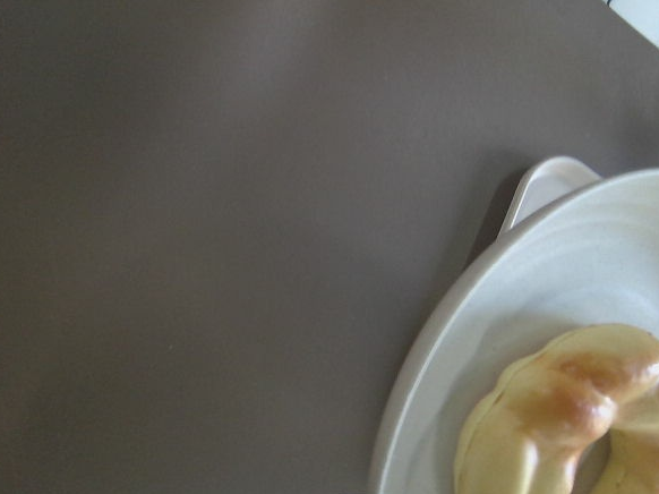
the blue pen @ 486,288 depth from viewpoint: Not in frame
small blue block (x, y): Not visible
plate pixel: 602,256
